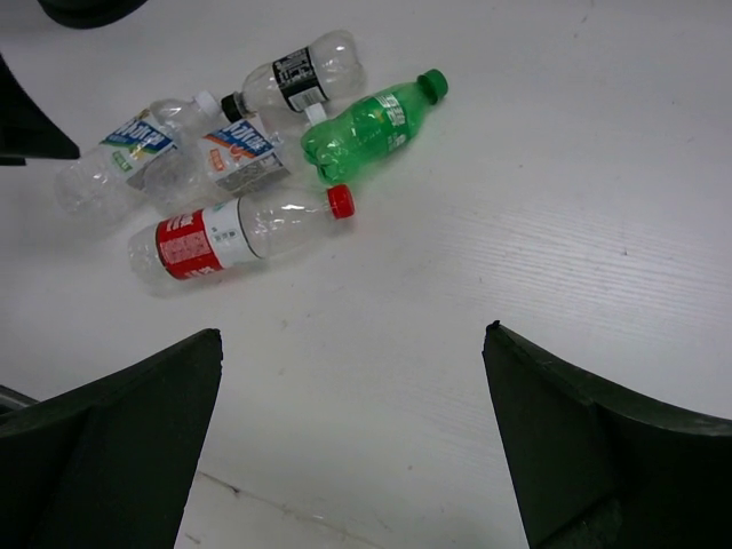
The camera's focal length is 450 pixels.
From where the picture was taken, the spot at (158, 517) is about 10.3 centimetres away.
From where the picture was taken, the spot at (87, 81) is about 57.9 centimetres away.
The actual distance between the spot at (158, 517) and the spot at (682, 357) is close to 40.6 centimetres.
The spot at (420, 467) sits 39.0 centimetres from the camera.
